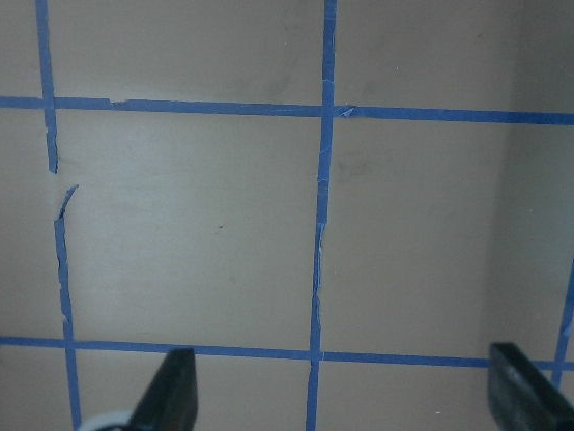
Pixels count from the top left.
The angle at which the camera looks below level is 72°.
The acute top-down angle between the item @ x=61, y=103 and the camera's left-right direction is 1°.
